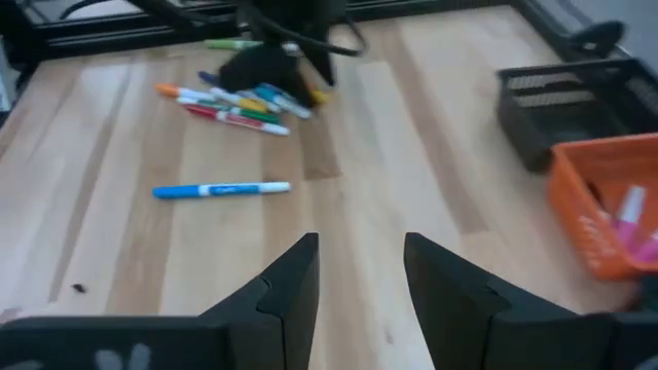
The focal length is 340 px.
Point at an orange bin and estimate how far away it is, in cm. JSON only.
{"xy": [601, 165], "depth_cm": 30.3}
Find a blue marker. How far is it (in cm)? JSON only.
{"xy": [248, 188], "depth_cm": 32.9}
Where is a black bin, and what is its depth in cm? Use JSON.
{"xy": [583, 101], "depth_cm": 38.0}
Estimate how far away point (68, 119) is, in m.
0.410
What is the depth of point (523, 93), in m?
0.366
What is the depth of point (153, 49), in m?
0.492
